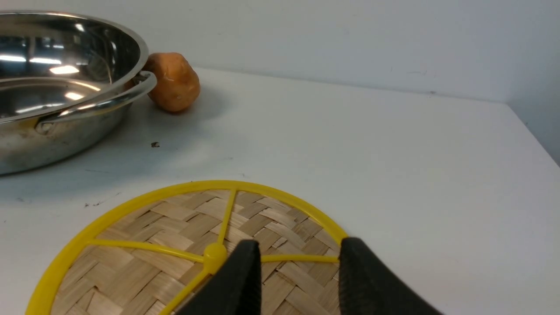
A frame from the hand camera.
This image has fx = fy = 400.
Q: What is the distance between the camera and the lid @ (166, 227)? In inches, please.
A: 12.2 in
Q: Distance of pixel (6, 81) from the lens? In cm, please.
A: 49.6 cm
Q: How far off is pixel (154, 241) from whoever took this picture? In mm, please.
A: 297 mm
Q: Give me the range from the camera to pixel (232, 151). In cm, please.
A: 43.2 cm
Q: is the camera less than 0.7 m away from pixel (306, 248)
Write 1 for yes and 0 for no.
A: 1
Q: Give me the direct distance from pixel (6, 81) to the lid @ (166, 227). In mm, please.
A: 353 mm
